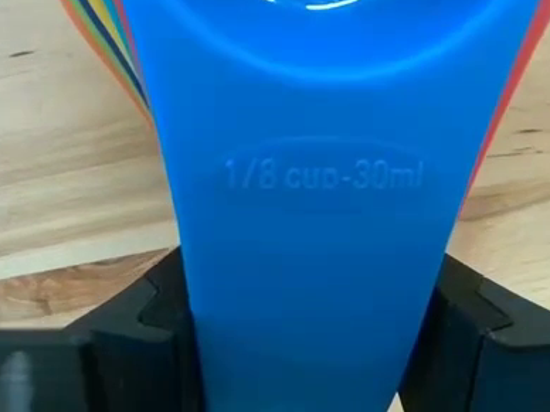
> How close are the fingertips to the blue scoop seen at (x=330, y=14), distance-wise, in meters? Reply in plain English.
Straight-line range from the fingertips to the blue scoop seen at (x=330, y=14): 0.065 meters.
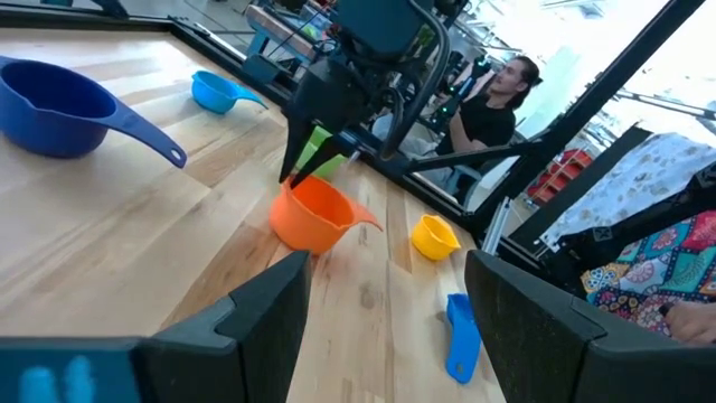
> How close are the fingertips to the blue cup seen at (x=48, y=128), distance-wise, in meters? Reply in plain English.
Straight-line range from the fingertips to the blue cup seen at (x=48, y=128): 0.295 meters.
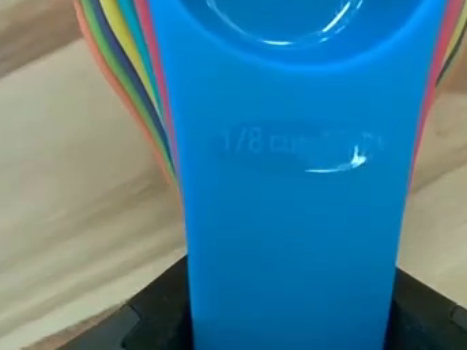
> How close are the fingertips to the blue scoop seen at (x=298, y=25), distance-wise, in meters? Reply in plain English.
Straight-line range from the fingertips to the blue scoop seen at (x=298, y=25): 0.061 meters.
